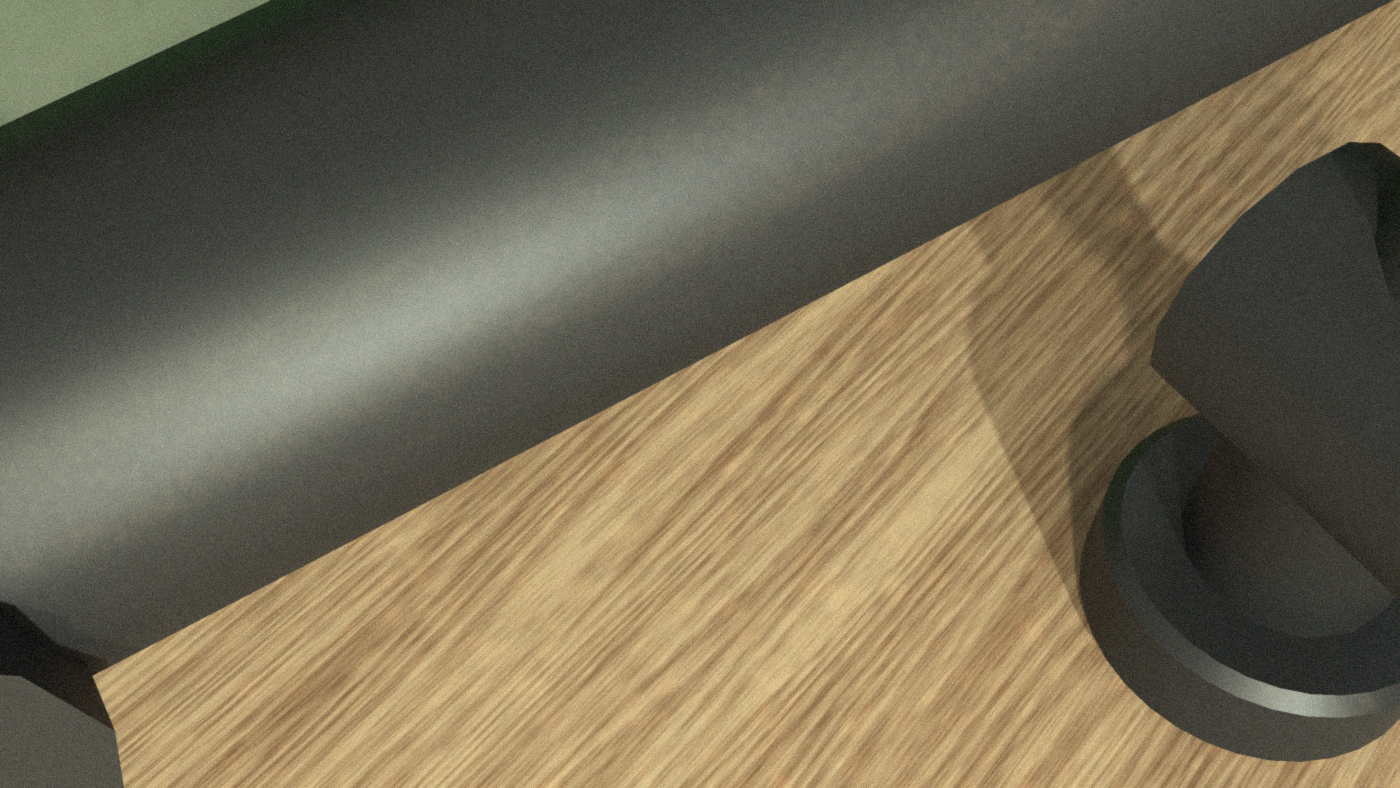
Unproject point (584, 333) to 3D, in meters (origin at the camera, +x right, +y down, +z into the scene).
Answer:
(-0.012, -0.006, 0.139)

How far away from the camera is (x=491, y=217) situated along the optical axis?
5.12 inches

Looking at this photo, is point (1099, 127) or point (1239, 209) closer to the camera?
point (1099, 127)

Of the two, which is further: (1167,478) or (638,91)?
(1167,478)

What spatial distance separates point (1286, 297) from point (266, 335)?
0.234 metres

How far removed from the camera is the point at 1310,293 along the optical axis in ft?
0.953

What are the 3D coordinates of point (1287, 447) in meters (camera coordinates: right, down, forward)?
(0.126, 0.011, 0.299)

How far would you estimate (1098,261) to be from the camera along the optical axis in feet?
1.566

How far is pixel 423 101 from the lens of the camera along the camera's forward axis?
5.10 inches

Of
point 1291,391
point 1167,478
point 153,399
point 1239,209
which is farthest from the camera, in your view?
point 1239,209

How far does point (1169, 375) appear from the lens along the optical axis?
1.072ft

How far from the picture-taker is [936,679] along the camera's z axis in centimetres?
38.1

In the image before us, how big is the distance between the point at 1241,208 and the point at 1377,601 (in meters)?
0.196

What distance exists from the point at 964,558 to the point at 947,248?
12.4 centimetres

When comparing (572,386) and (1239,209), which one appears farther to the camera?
(1239,209)

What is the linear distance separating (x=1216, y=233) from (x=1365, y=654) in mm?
184

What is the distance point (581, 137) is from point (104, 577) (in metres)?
0.062

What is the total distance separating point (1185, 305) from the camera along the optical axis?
1.019ft

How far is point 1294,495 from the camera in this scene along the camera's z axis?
0.308 metres

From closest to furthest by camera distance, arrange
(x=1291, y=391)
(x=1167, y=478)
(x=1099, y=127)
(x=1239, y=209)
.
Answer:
(x=1099, y=127) → (x=1291, y=391) → (x=1167, y=478) → (x=1239, y=209)

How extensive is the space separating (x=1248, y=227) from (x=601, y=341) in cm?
20.7

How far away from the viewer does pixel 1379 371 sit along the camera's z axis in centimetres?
28.1

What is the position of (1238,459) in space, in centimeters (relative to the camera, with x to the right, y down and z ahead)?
(12.8, 1.6, 33.2)
